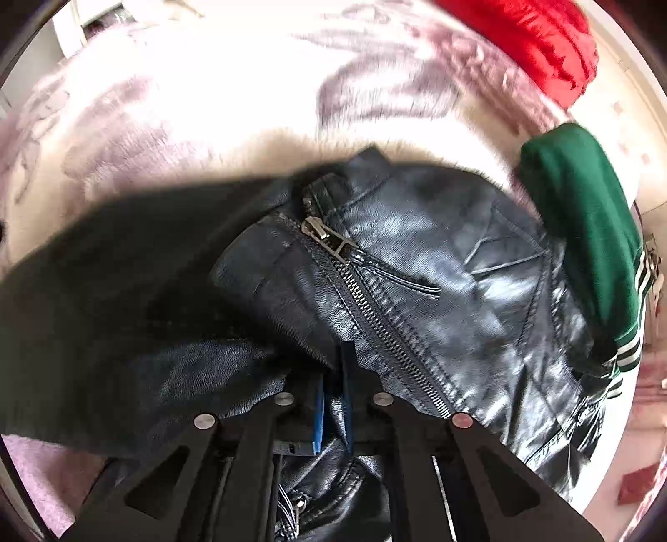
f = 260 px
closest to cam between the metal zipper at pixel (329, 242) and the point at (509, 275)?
metal zipper at pixel (329, 242)
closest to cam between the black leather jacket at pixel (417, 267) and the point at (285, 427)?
point at (285, 427)
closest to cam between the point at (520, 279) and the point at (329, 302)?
point at (329, 302)
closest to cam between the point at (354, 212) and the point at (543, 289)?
point at (354, 212)
